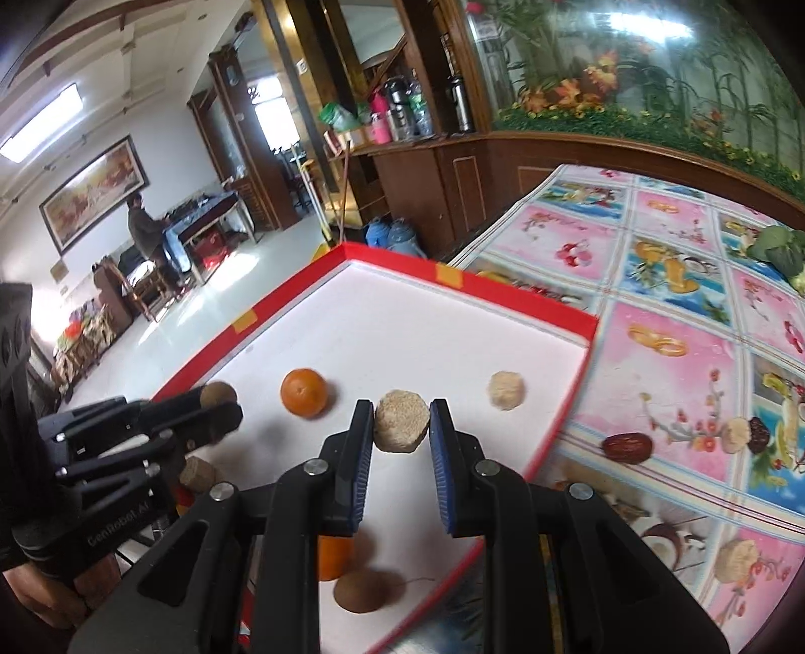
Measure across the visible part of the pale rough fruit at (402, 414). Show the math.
Physical size ~ 2.6 cm
Opposite edges: (399, 453), (404, 390)
Size in the image = sqrt((404 - 399)**2 + (453 - 390)**2) = 63 px
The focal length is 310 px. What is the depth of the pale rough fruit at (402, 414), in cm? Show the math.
Distance = focal length * physical size / size in the image = 310 * 2.6 / 63 = 12.8 cm
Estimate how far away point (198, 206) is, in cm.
303.2
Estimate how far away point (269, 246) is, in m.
3.145
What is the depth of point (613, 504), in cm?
11.4
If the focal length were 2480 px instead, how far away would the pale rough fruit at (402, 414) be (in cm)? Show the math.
Distance = focal length * physical size / size in the image = 2480 * 2.6 / 63 = 102.3 cm
